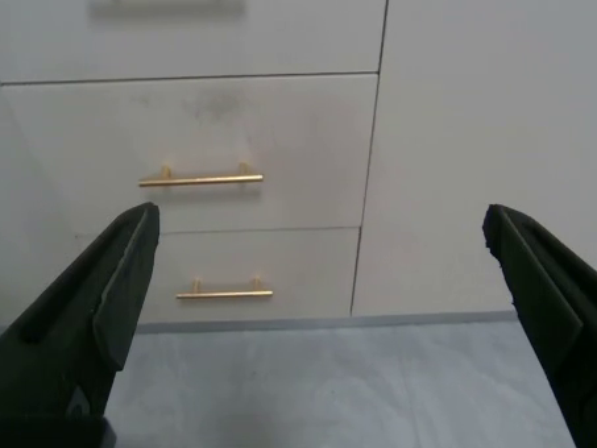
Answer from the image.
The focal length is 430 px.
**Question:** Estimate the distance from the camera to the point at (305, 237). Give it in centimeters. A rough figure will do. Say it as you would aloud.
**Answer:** sixty-three centimetres

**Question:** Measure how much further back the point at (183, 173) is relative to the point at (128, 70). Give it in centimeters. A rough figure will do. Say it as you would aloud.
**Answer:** ten centimetres

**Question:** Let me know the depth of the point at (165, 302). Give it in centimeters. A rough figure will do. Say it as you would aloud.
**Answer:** seventy-four centimetres

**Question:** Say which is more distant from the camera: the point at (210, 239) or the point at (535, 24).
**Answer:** the point at (210, 239)

